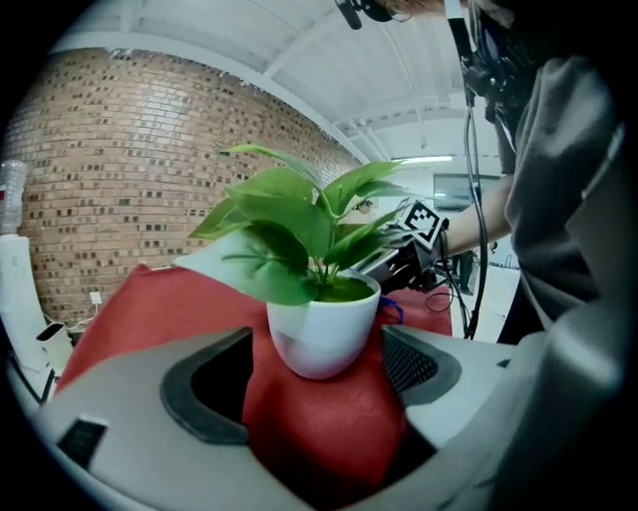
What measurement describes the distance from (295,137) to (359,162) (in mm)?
1991

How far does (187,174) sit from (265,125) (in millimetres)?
1077

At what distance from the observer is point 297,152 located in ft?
6.122

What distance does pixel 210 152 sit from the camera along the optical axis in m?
1.088

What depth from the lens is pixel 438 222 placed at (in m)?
0.225

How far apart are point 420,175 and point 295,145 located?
12.234 ft

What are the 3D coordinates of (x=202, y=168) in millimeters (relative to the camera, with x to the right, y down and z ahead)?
(-1071, -764, 1072)

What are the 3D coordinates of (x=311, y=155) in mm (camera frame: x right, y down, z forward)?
(-133, -1466, 2066)

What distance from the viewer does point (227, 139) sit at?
1173 millimetres

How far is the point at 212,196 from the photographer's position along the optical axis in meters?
1.193

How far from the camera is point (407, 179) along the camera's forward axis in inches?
150.36

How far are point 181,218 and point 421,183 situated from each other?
510.7 cm

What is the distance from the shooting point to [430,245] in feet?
0.728

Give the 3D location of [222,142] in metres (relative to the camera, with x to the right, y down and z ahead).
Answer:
(-0.960, -1.081, 1.144)

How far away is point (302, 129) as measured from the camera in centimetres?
186.4

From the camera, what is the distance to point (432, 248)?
227mm

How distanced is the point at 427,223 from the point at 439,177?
16.399ft
